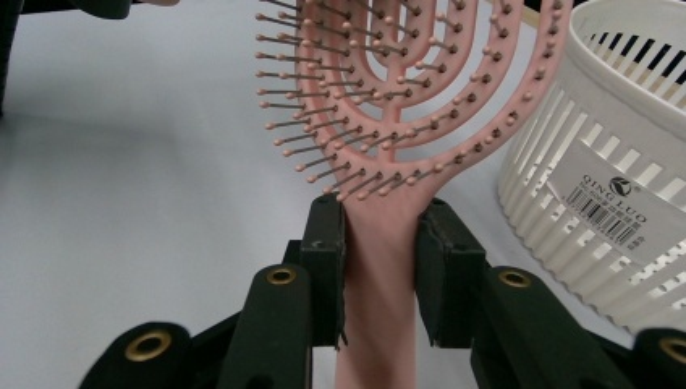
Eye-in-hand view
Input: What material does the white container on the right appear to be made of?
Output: It appears to be made of plastic.
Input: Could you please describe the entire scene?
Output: In the foreground, two black gripper jaws with brass-coloured ring fittings are closed around the handle of a pink brush with curved openings and ball-tipped bristles. A white slatted basket bearing a label with a barcode stands on the right. The pale surface to the left is largely clear, with parts of dark objects visible at the upper left edge.
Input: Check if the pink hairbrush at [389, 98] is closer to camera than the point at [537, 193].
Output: Yep
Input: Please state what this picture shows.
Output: The picture shows a black gripper holding a pink hairbrush by its handle above a pale surface, with a white slatted basket to the right.
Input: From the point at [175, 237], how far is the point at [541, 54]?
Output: 7.3 inches
